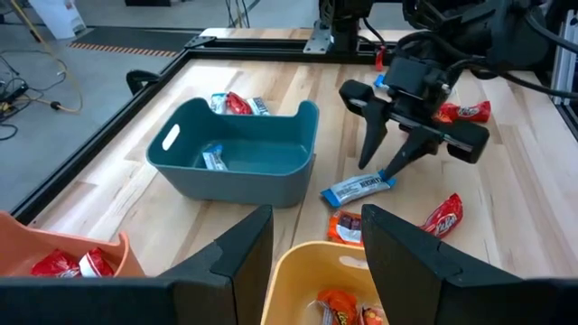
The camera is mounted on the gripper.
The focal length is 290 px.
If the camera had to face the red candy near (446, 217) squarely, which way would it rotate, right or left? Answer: right
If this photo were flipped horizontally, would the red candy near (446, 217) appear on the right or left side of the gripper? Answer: left
